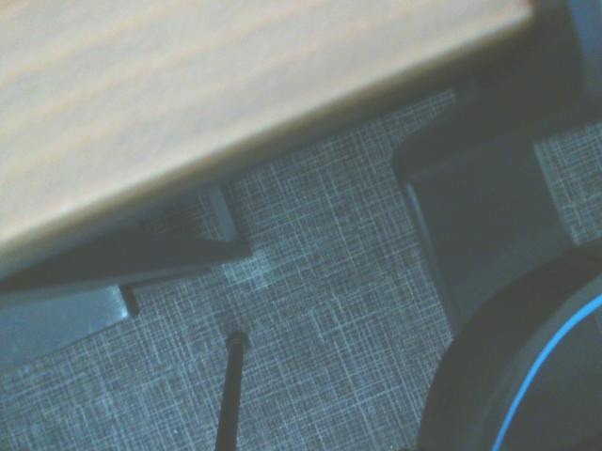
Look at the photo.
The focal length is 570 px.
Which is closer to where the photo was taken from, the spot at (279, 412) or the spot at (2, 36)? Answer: the spot at (2, 36)
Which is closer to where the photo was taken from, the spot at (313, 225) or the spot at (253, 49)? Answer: the spot at (253, 49)
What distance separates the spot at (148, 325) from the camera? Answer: 85.9 centimeters
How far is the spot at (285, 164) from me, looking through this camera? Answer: 87.2 centimeters
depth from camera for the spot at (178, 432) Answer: 85.7 centimeters
